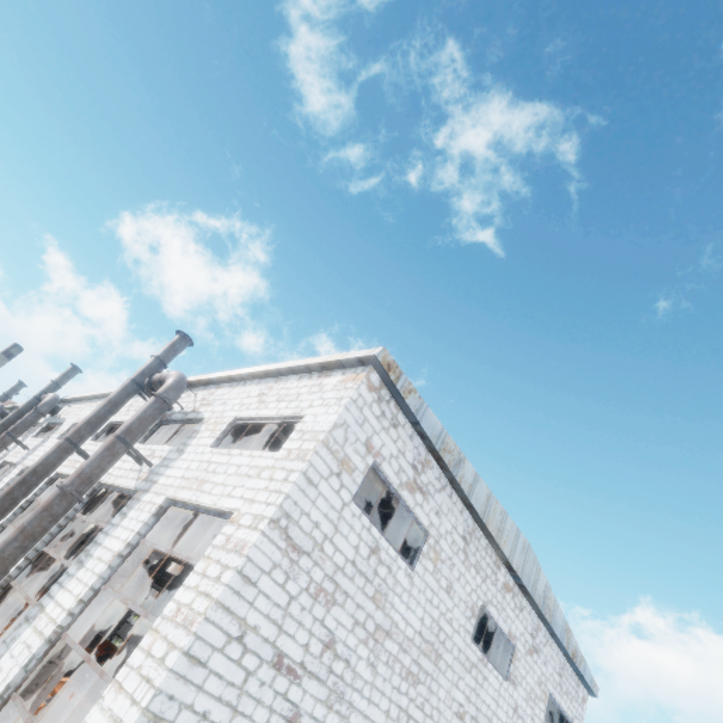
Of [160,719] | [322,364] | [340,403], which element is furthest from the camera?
[322,364]

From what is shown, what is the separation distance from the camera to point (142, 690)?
633 centimetres

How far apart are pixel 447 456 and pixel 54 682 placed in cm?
977

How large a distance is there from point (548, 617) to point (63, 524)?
51.9 feet

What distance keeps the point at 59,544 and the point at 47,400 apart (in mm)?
11798

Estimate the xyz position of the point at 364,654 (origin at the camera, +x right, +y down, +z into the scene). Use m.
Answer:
(0.06, 6.16, 9.18)

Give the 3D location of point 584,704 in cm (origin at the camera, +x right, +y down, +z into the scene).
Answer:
(918, 1419, 1797)

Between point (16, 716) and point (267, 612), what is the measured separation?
5719 millimetres

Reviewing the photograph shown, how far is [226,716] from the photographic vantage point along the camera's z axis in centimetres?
690

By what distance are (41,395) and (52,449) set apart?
1186cm

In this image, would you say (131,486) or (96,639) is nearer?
(131,486)

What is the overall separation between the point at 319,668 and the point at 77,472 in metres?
7.58

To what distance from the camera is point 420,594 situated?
10.8 meters

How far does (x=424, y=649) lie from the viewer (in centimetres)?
1067

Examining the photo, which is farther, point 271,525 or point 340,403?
point 340,403

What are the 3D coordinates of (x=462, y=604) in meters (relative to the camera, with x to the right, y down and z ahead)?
(2.77, 6.72, 12.08)

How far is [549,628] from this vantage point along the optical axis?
1570cm

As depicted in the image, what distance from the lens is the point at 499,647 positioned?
19.8 meters

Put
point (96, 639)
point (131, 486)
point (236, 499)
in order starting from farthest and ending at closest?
1. point (96, 639)
2. point (131, 486)
3. point (236, 499)

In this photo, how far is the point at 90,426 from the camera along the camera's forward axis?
49.3ft

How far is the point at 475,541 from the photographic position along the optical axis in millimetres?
12888

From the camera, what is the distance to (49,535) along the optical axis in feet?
41.0

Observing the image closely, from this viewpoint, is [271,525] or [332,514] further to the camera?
[332,514]
